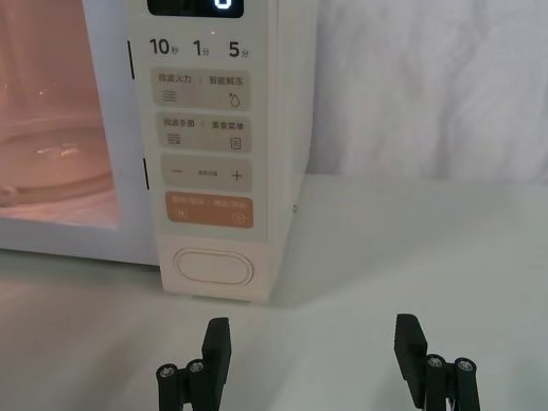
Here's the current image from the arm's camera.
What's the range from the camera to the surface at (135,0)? 8.7 inches
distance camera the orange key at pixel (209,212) 10.9 inches
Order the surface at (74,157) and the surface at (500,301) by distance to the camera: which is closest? the surface at (500,301)
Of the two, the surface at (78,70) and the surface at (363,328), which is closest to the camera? the surface at (363,328)
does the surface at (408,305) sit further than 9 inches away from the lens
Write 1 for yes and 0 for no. 1
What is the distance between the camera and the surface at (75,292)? 13.1 inches
